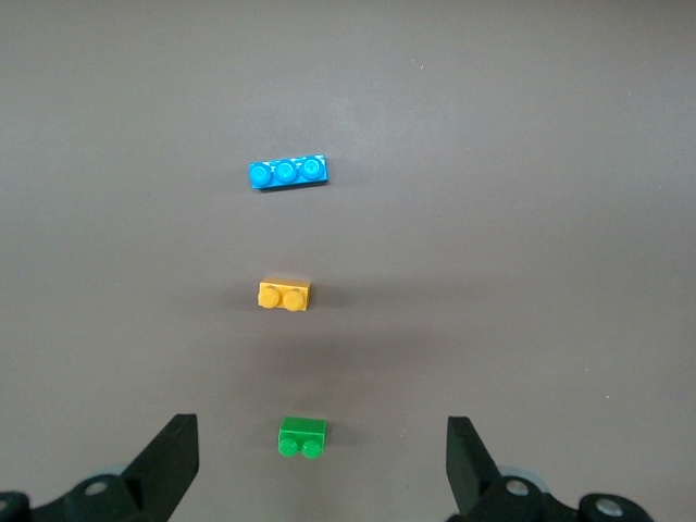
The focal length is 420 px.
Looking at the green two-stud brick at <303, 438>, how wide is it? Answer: That'd be about 0.047 metres.
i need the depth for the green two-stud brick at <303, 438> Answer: The camera is 0.574 metres from the green two-stud brick at <303, 438>.
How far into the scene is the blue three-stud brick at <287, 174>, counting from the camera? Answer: 0.511 metres.
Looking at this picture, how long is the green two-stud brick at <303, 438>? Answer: 0.065 metres, roughly.
